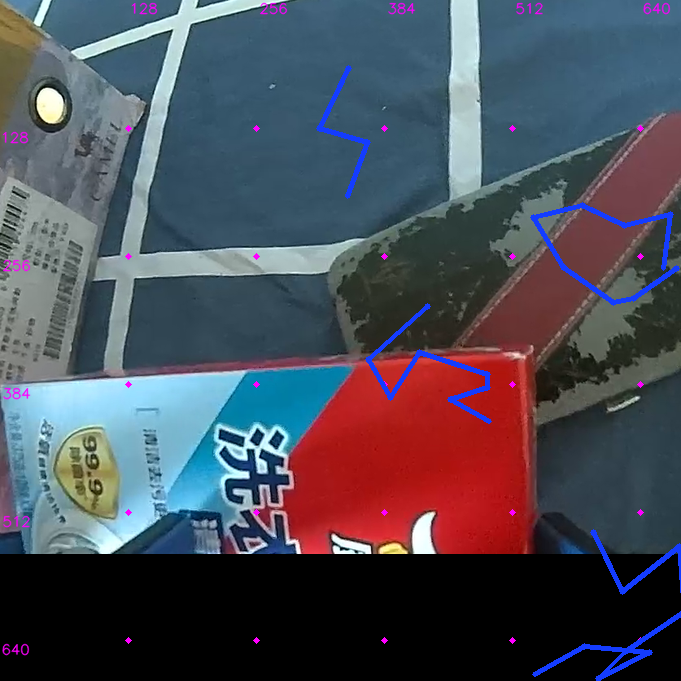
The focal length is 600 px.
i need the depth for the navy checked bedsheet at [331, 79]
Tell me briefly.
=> Around 25.8 centimeters.
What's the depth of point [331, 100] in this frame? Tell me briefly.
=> Roughly 25.4 centimeters.
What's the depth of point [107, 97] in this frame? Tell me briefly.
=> Estimated at 27.9 centimeters.
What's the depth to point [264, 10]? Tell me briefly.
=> Roughly 29.0 centimeters.
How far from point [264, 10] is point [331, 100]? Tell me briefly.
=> Looks like 8.0 centimeters.
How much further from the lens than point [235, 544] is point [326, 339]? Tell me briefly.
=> About 9.0 centimeters.
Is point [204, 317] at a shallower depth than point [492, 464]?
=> no
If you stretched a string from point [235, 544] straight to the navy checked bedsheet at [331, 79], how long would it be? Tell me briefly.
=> About 19.7 centimeters, straight-line.
